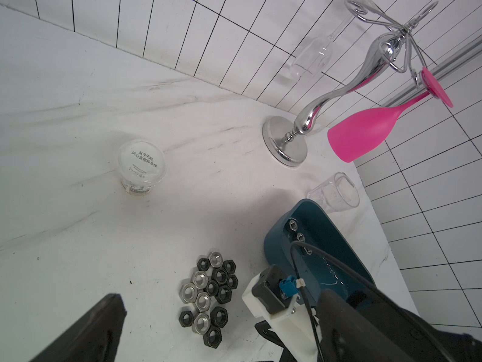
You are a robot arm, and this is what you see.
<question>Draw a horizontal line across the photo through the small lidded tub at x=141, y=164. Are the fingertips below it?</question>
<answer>yes</answer>
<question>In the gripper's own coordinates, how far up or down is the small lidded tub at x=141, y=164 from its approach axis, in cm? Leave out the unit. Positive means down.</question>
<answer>2.1</answer>
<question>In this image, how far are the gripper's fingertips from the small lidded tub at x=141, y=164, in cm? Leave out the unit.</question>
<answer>23.6</answer>
